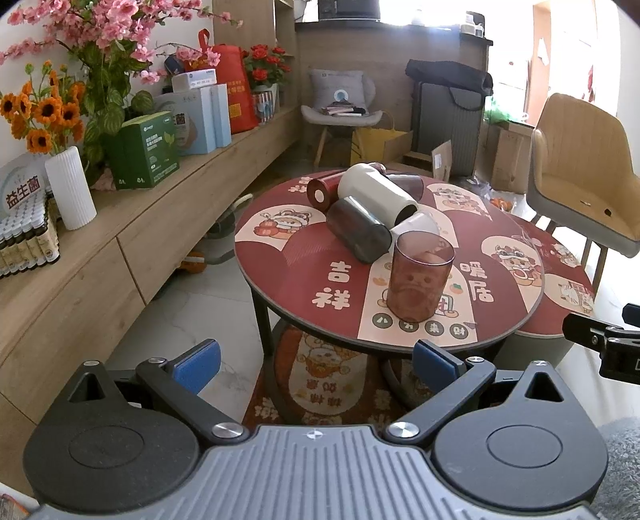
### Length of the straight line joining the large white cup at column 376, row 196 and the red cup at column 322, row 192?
4.3 in

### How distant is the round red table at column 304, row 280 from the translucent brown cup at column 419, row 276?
6.3 in

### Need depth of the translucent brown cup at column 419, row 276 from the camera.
11.7 in

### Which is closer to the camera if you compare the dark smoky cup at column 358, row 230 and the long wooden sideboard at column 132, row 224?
the dark smoky cup

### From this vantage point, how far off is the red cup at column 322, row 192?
21.1 in

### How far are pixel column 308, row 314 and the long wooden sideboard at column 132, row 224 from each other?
20.3 in

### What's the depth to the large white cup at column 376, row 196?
18.6 in

